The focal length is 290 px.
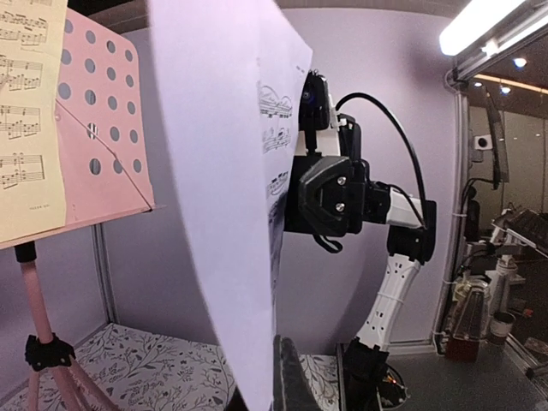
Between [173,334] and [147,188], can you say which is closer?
[147,188]

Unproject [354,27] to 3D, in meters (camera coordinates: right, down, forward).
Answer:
(0.217, -0.454, 0.649)

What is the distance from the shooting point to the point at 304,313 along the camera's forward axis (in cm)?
74.3

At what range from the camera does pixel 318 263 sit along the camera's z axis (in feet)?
2.373

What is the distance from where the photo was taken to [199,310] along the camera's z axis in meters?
0.789

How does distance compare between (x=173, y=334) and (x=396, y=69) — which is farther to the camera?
(x=173, y=334)

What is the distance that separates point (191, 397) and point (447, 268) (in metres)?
0.704

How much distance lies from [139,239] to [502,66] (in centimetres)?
100.5

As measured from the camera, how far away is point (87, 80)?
11.12 inches

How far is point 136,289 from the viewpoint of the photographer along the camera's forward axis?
0.823 meters

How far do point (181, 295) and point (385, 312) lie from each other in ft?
1.867

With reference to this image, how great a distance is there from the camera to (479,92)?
1.844 ft

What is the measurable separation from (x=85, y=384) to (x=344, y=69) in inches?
31.47

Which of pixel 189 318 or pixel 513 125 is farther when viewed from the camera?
pixel 189 318

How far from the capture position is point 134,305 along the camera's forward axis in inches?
32.73

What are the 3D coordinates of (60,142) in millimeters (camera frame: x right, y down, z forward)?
(-215, -60, 240)

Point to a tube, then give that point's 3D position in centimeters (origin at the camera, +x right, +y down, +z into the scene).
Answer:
(485, 28), at (37.1, -30.0, 34.9)

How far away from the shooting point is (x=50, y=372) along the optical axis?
49.8 centimetres
